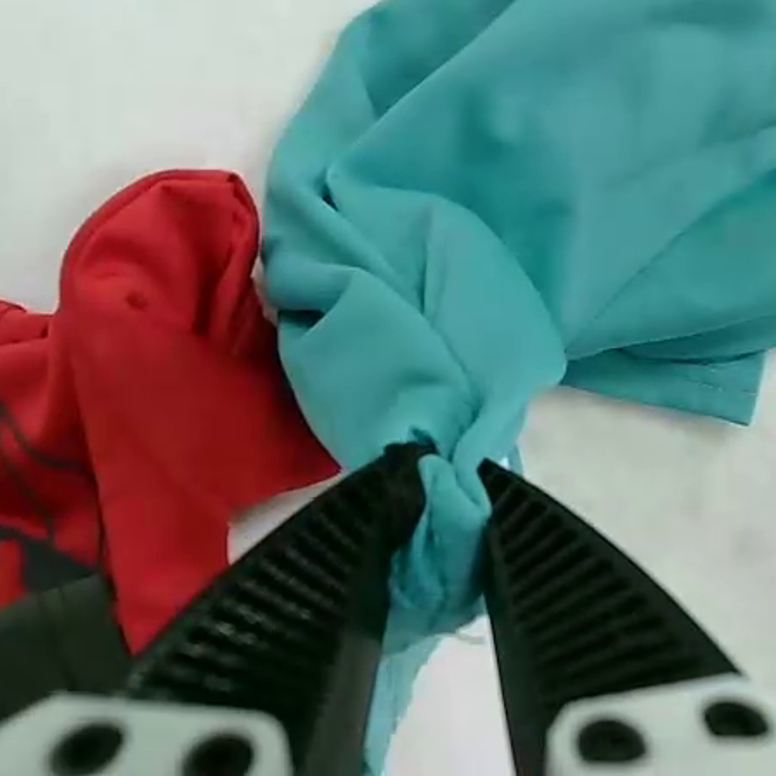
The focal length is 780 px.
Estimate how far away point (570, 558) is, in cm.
10.4
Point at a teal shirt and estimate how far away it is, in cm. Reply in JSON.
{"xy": [615, 170], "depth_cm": 23.0}
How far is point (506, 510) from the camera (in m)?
0.119
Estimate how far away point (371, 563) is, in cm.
10.5
